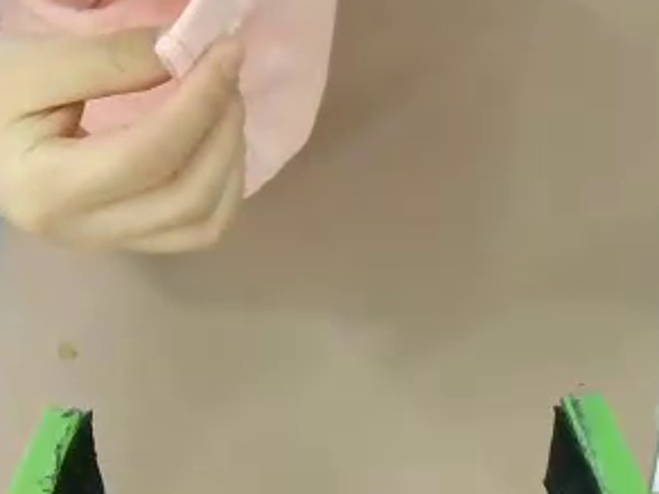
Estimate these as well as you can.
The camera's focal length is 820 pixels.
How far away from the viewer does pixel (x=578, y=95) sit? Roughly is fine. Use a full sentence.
The distance between the lens and pixel (x=578, y=95) is 25 inches.
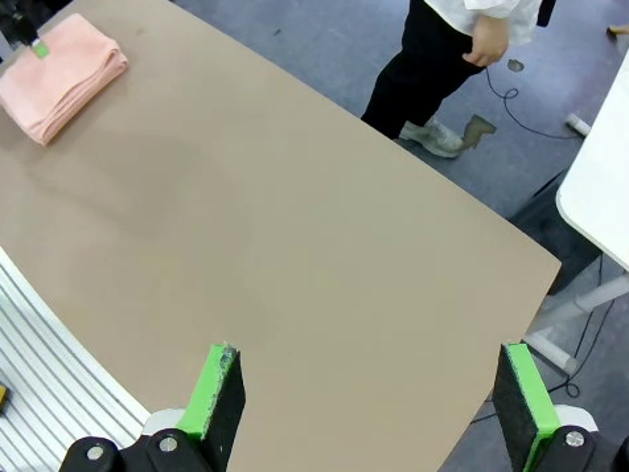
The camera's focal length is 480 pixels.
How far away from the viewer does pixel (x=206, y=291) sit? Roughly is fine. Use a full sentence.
The distance between the lens and pixel (x=206, y=291) is 29 inches.
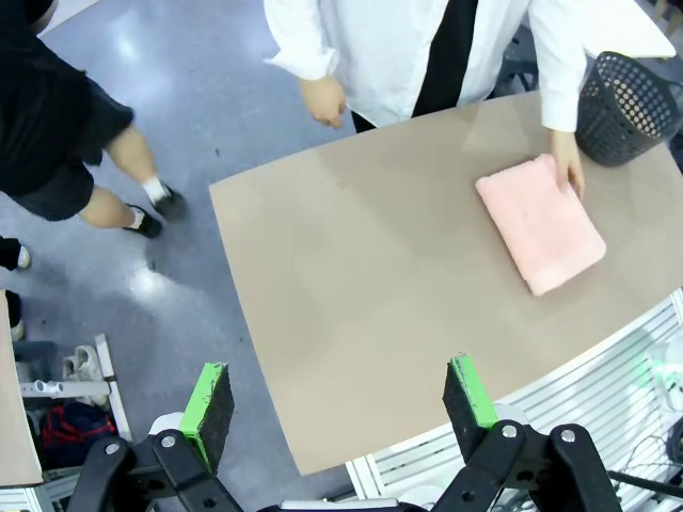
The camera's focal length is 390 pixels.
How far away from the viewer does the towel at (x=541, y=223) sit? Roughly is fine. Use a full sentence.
The distance between the lens and the towel at (x=541, y=223) is 27 inches.
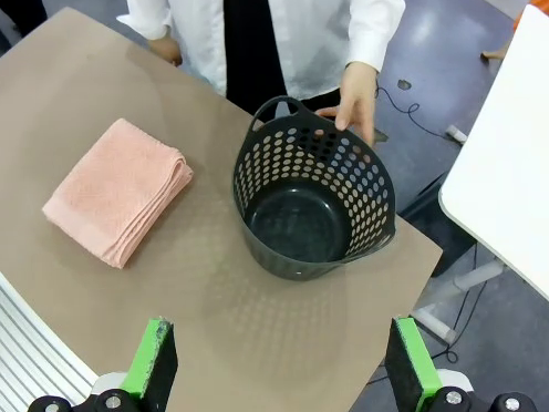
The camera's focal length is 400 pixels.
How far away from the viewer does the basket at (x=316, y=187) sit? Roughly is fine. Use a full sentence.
The distance between the lens and the basket at (x=316, y=187) is 30 inches.
